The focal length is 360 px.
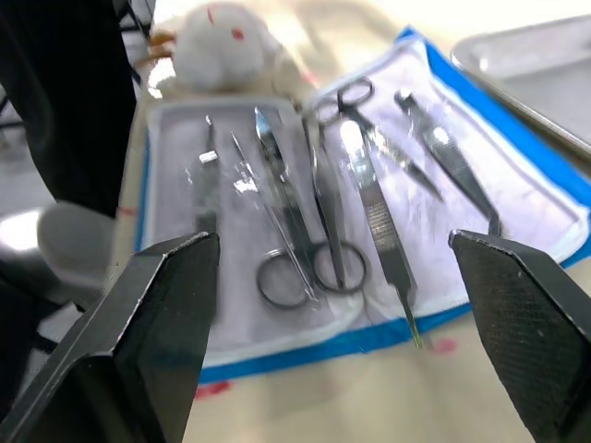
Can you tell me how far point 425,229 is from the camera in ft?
0.54

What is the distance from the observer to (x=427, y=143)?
0.619 ft

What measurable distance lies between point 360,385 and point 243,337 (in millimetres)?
45

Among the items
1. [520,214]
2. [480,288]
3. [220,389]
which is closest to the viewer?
[480,288]

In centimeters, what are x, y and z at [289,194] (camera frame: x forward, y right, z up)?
(18.3, -0.3, 1.2)

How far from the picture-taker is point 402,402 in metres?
0.12

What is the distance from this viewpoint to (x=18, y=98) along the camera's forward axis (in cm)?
70.1

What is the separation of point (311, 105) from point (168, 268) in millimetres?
201

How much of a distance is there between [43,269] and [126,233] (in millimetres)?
198

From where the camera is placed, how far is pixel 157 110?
23.2 cm

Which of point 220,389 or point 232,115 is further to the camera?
point 232,115

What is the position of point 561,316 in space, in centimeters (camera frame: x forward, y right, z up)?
(6.0, 4.5, -1.6)

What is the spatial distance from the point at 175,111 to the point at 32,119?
0.69m

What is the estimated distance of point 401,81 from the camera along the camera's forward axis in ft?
0.76

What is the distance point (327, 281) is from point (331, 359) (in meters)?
0.03

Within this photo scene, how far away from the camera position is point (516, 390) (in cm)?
7.2

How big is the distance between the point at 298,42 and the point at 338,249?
0.794 feet

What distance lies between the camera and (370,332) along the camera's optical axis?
138 mm

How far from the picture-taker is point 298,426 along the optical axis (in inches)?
4.56

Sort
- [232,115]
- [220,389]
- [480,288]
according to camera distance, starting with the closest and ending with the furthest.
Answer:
1. [480,288]
2. [220,389]
3. [232,115]

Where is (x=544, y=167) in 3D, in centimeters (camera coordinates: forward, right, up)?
(16.3, 11.4, 2.3)

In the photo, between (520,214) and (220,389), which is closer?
(220,389)
